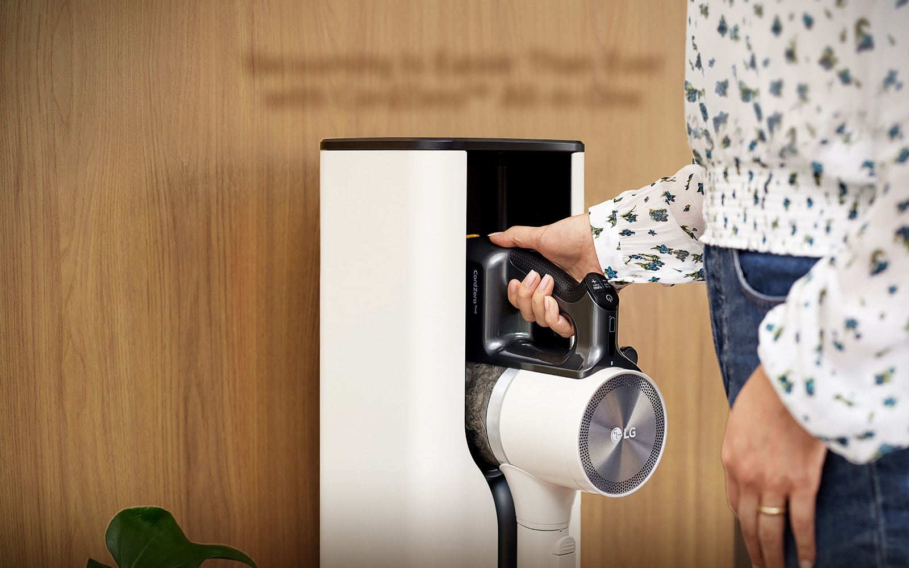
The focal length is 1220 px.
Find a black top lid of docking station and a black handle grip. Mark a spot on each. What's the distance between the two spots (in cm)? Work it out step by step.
Black top lid of docking station: at (452, 143), depth ~ 119.9 cm
Black handle grip: at (547, 268), depth ~ 120.7 cm
Offset in the image plane ~ 15.4 cm
Depth offset = 120.7 - 119.9 = 0.8 cm
Distance = sqrt(offset in the image plane**2 + depth offset**2) = sqrt(15.4**2 + 0.8**2) = 15.4 cm
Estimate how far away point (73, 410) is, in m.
1.411
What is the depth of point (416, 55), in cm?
147.2
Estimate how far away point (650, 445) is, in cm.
116.1
